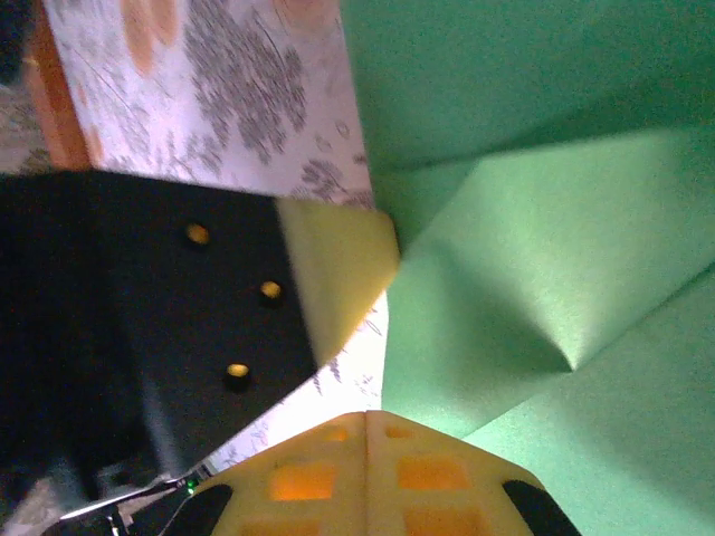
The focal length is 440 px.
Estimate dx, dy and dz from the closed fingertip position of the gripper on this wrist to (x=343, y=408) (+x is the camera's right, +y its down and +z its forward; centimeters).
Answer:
(-0.8, 1.7, 7.0)

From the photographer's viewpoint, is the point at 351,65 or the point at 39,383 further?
the point at 351,65

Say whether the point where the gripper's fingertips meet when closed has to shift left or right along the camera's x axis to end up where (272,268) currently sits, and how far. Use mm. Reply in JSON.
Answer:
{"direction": "left", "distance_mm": 18}

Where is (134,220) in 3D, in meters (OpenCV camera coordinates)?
(-0.038, -0.008, 0.072)

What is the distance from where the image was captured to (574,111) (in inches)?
2.83

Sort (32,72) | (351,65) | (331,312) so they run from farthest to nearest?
(32,72) > (351,65) > (331,312)

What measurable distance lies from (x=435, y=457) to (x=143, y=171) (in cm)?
26.9

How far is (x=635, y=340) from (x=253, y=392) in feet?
0.23

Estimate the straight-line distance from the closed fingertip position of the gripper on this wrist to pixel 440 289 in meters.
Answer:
0.04

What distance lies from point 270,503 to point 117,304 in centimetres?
4.2

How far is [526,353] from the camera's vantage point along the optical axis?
0.09 meters

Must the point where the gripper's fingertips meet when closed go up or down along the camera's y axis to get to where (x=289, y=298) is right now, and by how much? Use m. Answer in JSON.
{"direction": "up", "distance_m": 0.030}

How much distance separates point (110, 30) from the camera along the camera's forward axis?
24.6 cm

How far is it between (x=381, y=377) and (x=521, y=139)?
0.09 meters

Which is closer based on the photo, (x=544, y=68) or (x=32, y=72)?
(x=544, y=68)

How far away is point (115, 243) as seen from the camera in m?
0.07

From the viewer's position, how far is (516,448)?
0.10 meters

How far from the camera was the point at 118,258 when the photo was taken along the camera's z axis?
0.236 ft

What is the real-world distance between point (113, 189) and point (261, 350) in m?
0.04

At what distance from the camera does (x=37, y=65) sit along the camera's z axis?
370 mm

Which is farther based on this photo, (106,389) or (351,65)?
(351,65)

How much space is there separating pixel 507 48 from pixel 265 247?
56mm

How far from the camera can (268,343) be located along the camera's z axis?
0.08 meters

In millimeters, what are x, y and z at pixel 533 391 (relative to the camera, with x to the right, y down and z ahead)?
(38, 27, 95)

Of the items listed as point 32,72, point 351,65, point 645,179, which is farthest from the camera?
point 32,72

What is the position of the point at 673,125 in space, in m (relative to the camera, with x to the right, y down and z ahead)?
(0.045, -0.021, 0.062)

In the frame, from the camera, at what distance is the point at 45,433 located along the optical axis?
76mm
